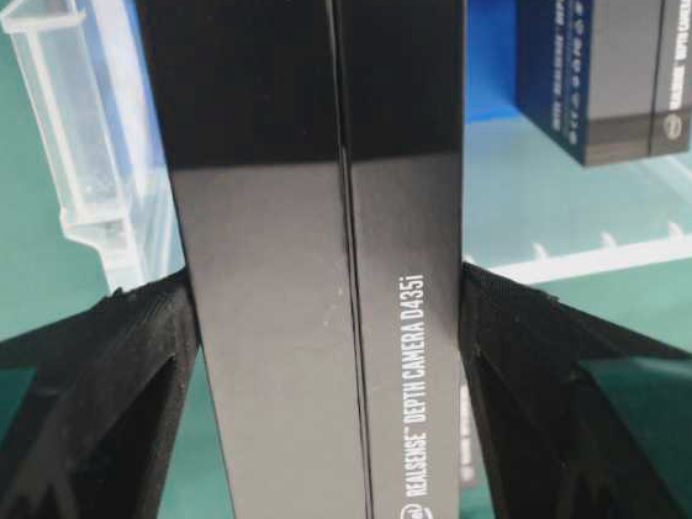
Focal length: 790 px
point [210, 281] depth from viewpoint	5.7 in
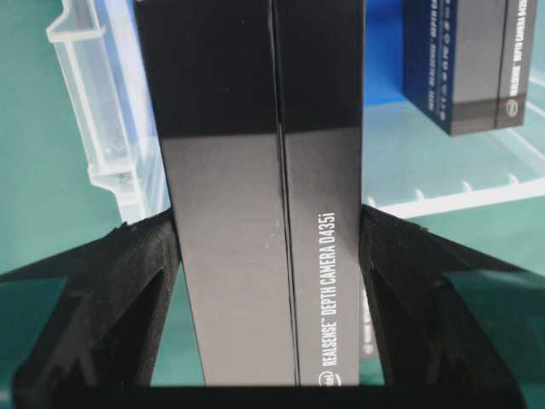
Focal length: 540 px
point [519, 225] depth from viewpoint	21.8 in
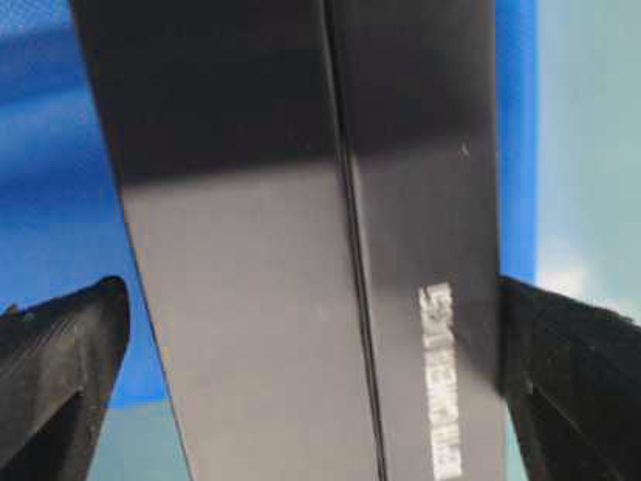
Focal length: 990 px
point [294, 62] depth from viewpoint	5.0 in
